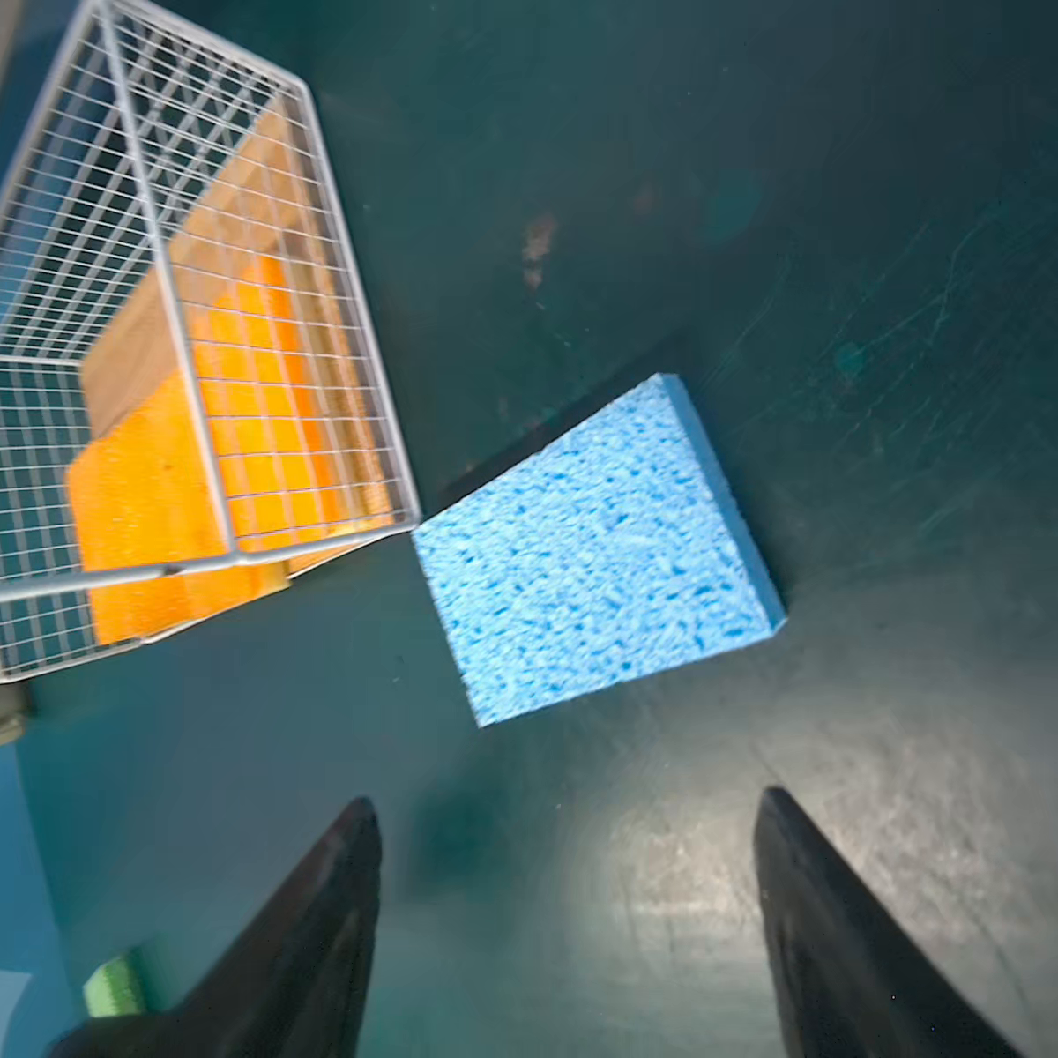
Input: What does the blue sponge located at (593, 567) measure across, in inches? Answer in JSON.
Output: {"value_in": 3.0}
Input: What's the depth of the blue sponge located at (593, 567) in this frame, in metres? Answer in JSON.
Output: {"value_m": 0.196}
